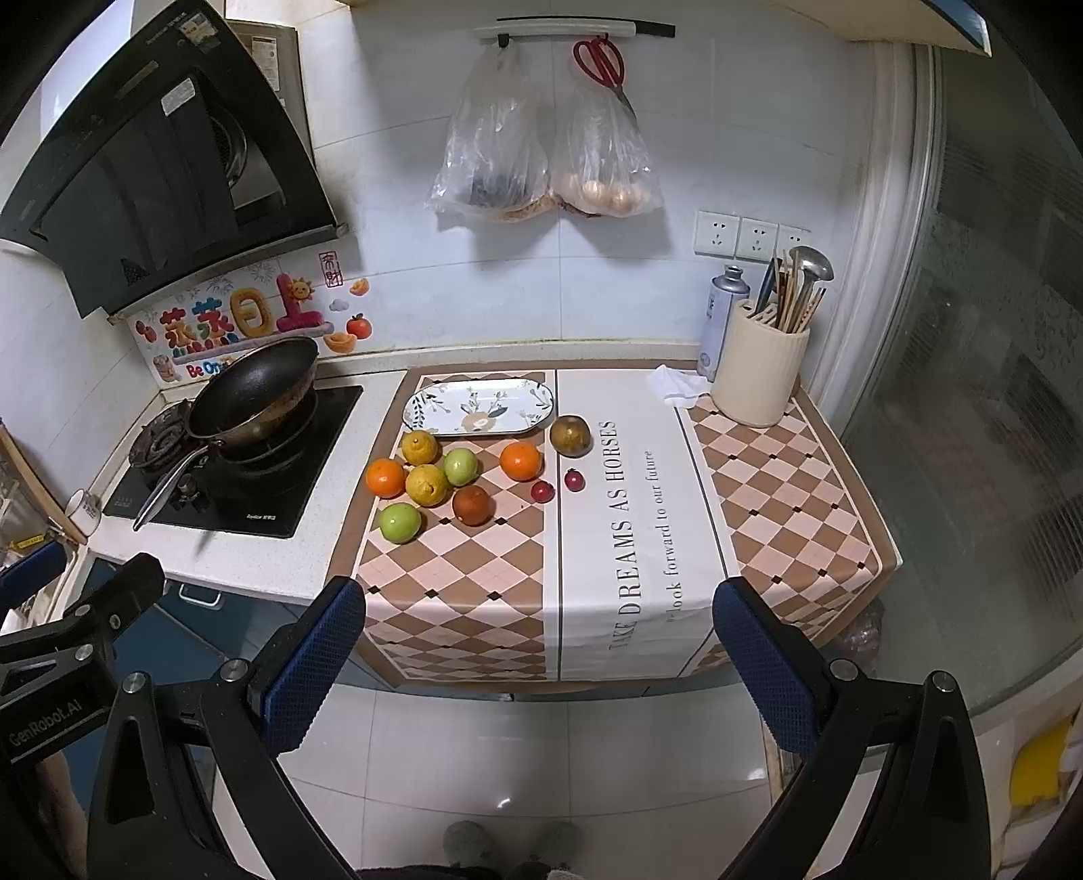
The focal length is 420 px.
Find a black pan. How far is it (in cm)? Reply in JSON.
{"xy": [250, 399], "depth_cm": 73.4}
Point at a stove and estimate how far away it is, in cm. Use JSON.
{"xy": [254, 490], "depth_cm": 63.8}
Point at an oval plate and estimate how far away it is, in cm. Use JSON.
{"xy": [460, 407], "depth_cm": 76.7}
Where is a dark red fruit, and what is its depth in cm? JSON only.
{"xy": [543, 490], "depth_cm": 61.5}
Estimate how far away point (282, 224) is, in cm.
56.5
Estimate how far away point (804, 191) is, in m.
0.566
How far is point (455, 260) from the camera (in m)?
0.728
